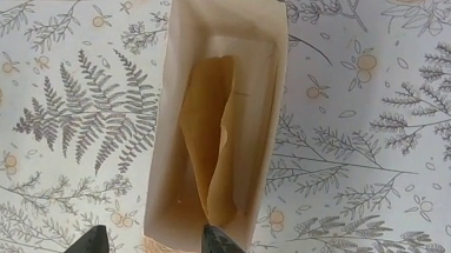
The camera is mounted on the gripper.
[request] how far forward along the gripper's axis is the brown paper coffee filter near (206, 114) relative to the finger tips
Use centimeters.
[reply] About 13.9 centimeters
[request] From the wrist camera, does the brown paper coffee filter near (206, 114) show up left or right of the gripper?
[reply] Right
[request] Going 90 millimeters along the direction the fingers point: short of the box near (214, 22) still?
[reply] Yep
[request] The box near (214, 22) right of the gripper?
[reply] Yep
